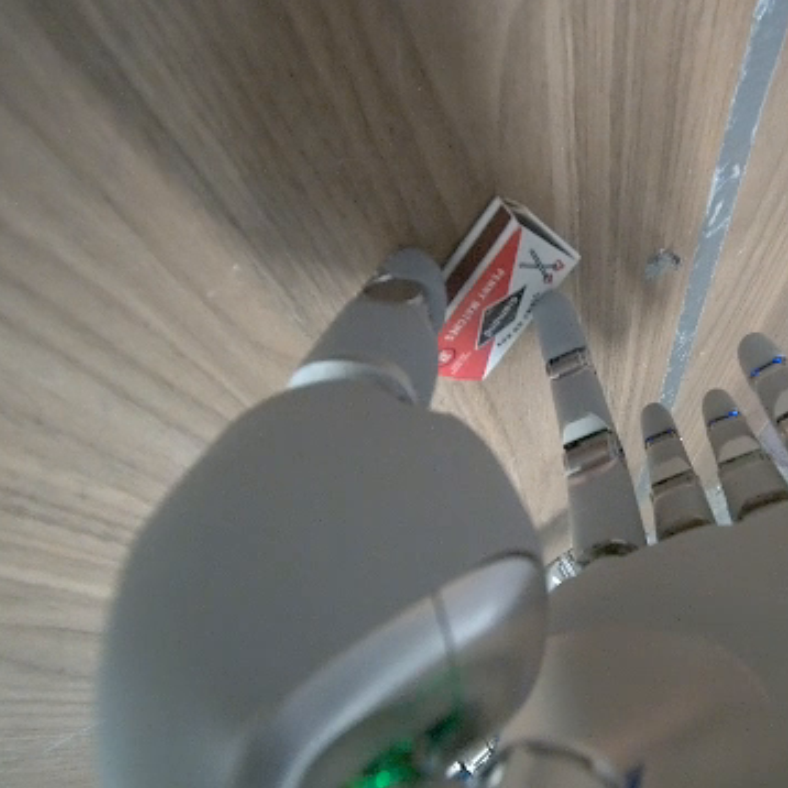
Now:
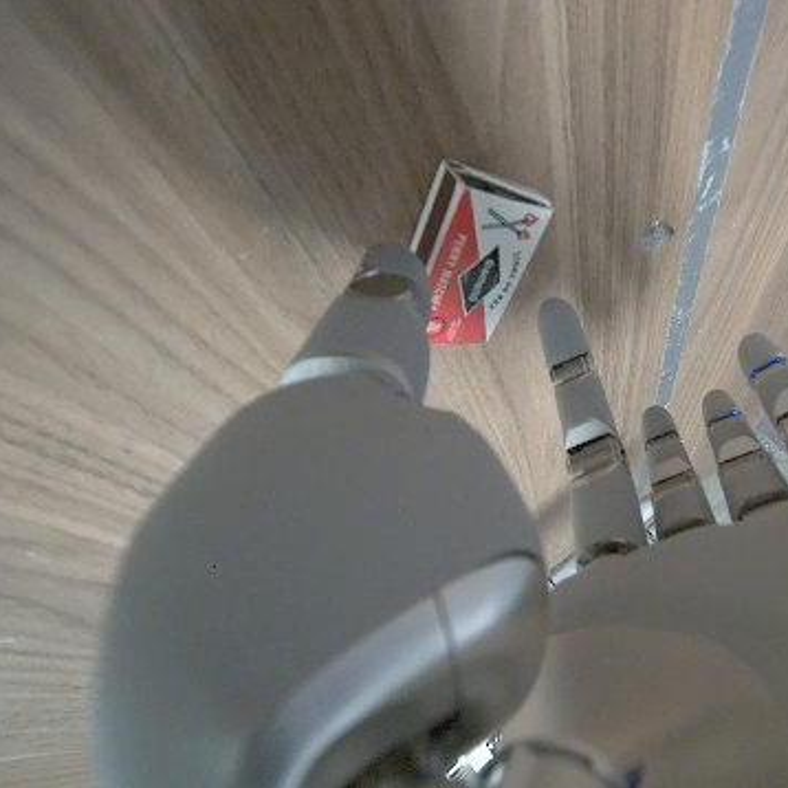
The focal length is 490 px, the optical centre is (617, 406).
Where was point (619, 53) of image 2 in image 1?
[628, 80]
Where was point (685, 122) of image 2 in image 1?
[695, 149]
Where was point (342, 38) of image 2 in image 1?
[321, 64]
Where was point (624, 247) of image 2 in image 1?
[627, 275]
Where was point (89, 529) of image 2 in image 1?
[41, 576]
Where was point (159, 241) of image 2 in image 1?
[114, 281]
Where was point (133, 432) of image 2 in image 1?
[89, 478]
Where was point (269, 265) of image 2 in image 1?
[241, 303]
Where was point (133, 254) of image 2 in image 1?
[83, 296]
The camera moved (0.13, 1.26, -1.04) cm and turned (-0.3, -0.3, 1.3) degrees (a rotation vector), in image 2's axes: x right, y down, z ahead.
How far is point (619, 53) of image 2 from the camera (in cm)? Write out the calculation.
In image 1: (628, 80)
Lens distortion: small, but non-square pixels can throw off triangulation
Estimated depth ≈ 14.6 cm
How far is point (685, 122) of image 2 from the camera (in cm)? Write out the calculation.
In image 1: (695, 149)
Lens distortion: small, but non-square pixels can throw off triangulation
Estimated depth ≈ 18.4 cm
